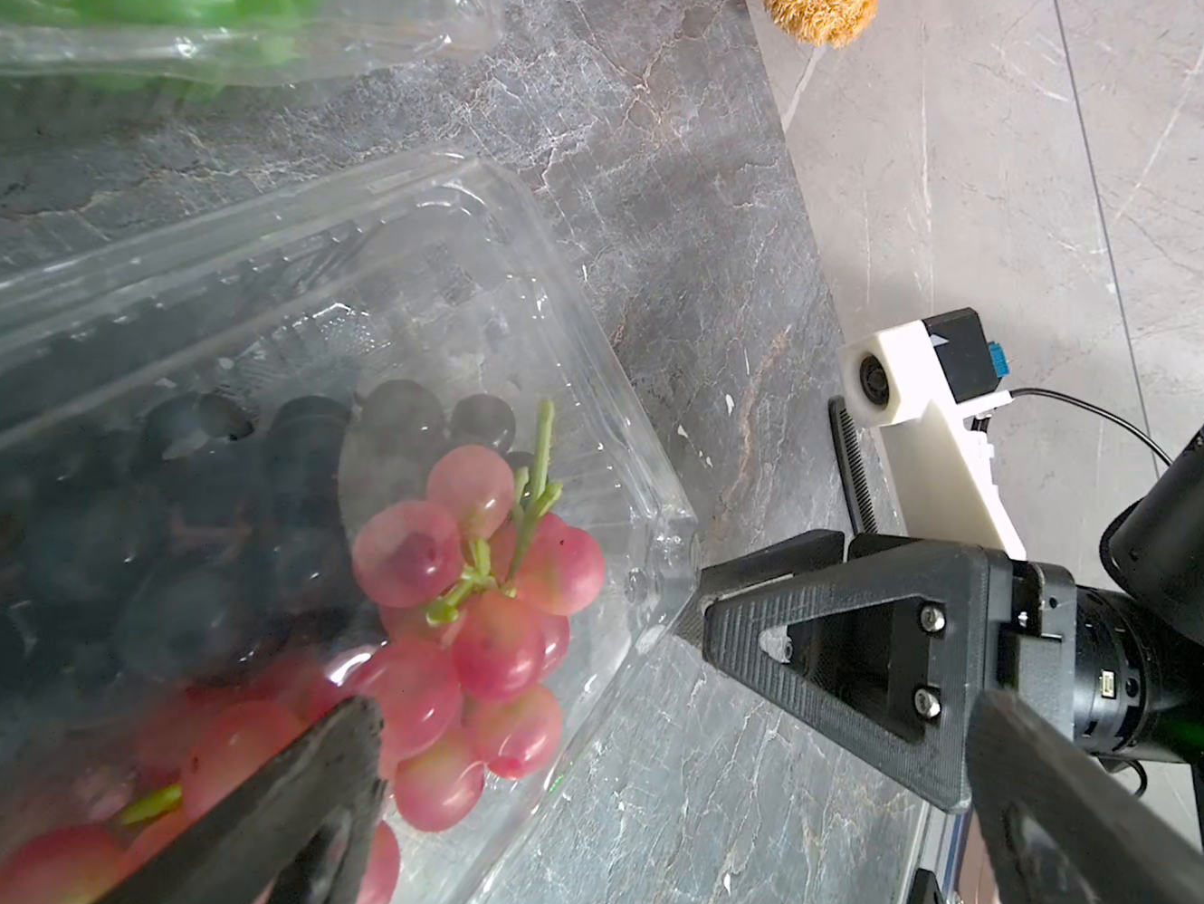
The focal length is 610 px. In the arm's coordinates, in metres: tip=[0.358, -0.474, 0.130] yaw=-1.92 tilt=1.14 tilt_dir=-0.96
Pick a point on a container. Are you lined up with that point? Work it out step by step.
Container: pixel (467, 272)
Spot straight below the gripper: (451, 716)
Offset right in the image ≈ 0.012 m
Offset up in the image ≈ 0.127 m
Image right, in the arm's axes = (cos(yaw), sin(yaw)) = (cos(-1.92), sin(-1.92)) = (-0.342, -0.940)
Image up, in the arm's axes = (-sin(yaw), cos(yaw)) = (0.940, -0.342)
Move = offset right × image right + offset up × image up = 0.012 × (-0.342, -0.940) + 0.127 × (0.940, -0.342) = (0.115, -0.055) m
New position = tip + move = (0.358, -0.474) + (0.115, -0.055) = (0.473, -0.529) m
Length of the move = √(0.115² + (-0.055)²) = 0.127 m
Lined up (within 0.02 m)? 0.127 ≥ 0.02, so no
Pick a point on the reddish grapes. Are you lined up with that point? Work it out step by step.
Reddish grapes: pixel (467, 631)
Spot straight below the gripper: (451, 716)
Offset right in the image ≈ 0.001 m
Offset up in the image ≈ 0.016 m
Image right, in the arm's axes = (cos(yaw), sin(yaw)) = (cos(-1.92), sin(-1.92)) = (-0.342, -0.940)
Image up, in the arm's axes = (-sin(yaw), cos(yaw)) = (0.940, -0.342)
Move = offset right × image right + offset up × image up = 0.001 × (-0.342, -0.940) + 0.016 × (0.940, -0.342) = (0.015, -0.006) m
New position = tip + move = (0.358, -0.474) + (0.015, -0.006) = (0.373, -0.480) m
Length of the move = √(0.015² + (-0.006)²) = 0.016 m
Lined up (within 0.02 m)? 0.016 < 0.02, so yes
